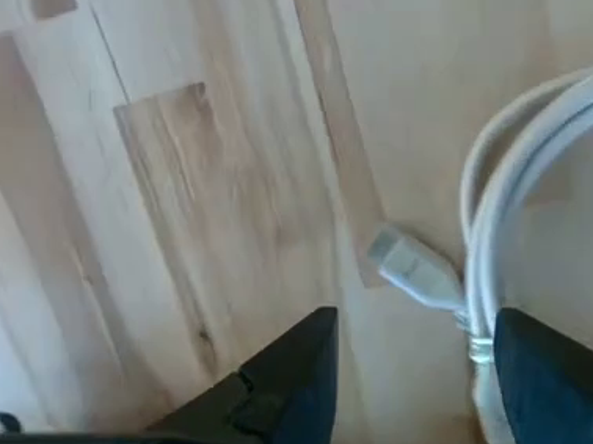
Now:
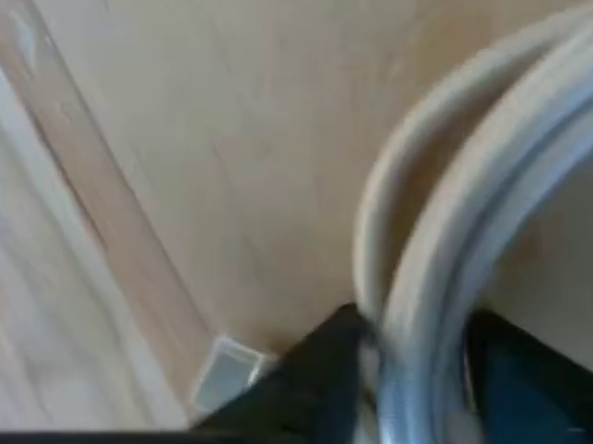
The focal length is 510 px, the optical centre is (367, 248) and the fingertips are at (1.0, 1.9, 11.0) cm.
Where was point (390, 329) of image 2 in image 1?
[476, 226]
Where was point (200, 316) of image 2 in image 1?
[381, 212]
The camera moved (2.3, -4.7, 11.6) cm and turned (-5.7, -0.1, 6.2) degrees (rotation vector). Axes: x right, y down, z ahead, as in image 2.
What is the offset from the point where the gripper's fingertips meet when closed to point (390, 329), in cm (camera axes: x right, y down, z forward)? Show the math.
Same point in image 1: (476, 226)
Lens distortion: small
With the camera's turn undone = (476, 226) rotated by (5.7, 0.1, -6.2) degrees = (472, 163)
Disparity in y = 163 − 329 = -166 px
Pixels from centre = 163 − 248 = -85 px
Depth = (focal length × move down − pixels from centre × move ahead) ÷ disparity = (510 × (-4.7) − (-85) × 11.6) ÷ (-166) = (-2397 − (-986)) ÷ (-166) = -1411 ÷ (-166) = 8.5 cm
Right of the camera = (x − centre x) × depth ÷ focal length = (390 − 367) × 8.5 ÷ 510 = 0.4 cm
Down from the camera = (y − centre y) × depth ÷ focal length = (329 − 248) × 8.5 ÷ 510 = 1.4 cm
From the fingertips = (right, down, depth) − fingertips = (0.4, 1.4, 8.5) − (1.0, 1.9, 11.0) = (-0.6, -0.5, -2.5) cm
Would closing now pinch that exact spot? maybe
